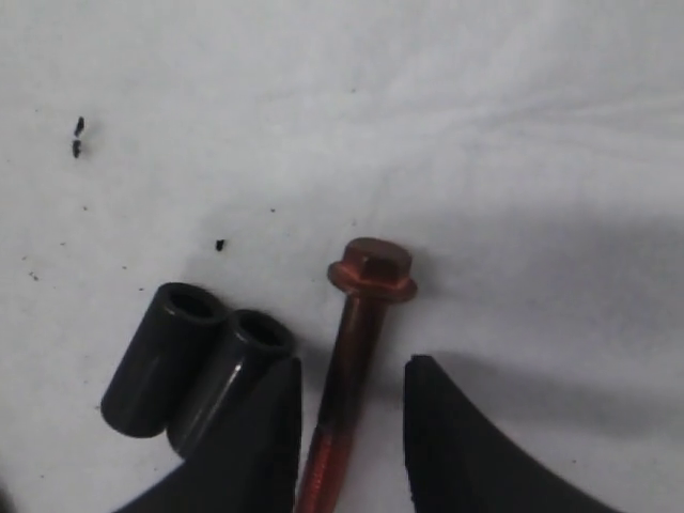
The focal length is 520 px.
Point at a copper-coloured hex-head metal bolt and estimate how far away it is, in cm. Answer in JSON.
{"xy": [371, 273], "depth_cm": 11.2}
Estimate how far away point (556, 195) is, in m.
0.122
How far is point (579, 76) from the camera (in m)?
0.117
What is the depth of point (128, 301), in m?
0.139
